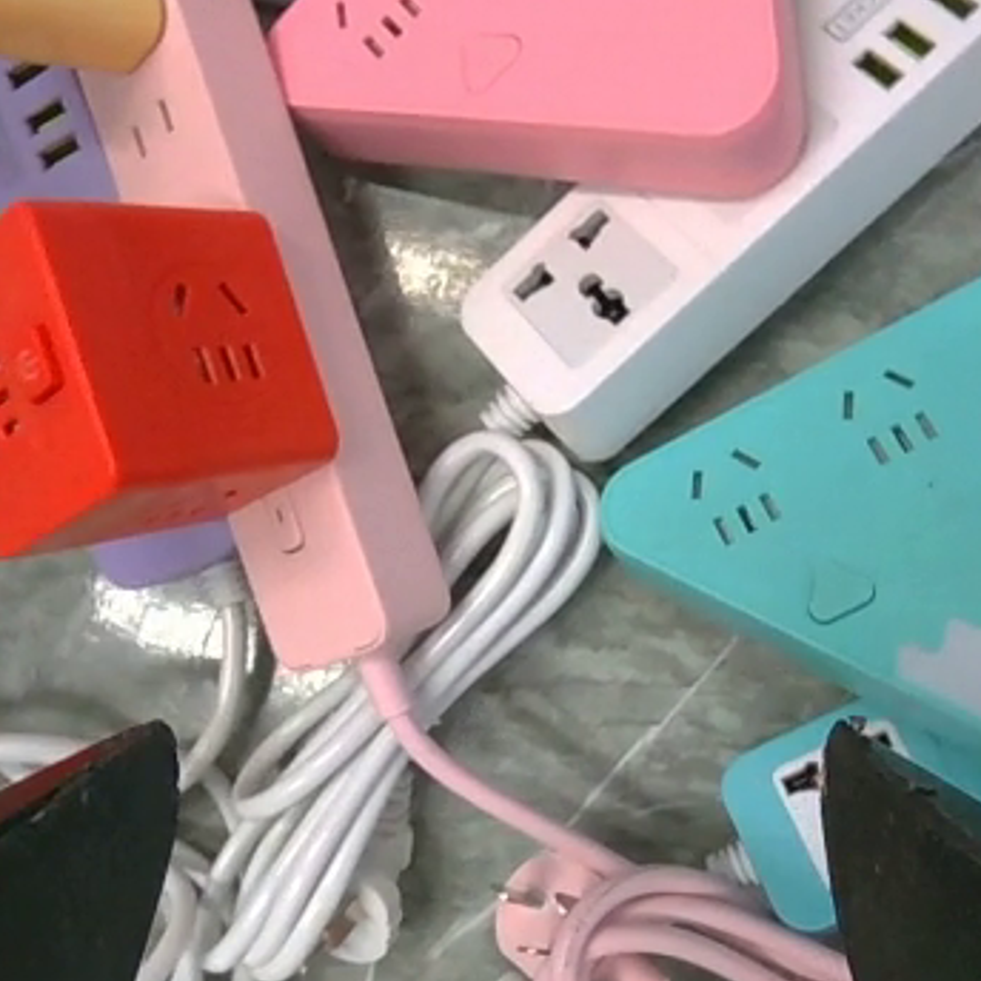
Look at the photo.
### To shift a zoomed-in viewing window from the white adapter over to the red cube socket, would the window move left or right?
left

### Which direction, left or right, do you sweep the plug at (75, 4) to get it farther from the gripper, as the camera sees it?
left

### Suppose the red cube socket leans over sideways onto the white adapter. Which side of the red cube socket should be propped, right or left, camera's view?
right

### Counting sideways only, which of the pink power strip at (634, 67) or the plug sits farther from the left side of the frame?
the pink power strip

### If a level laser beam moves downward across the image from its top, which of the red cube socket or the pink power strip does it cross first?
the pink power strip

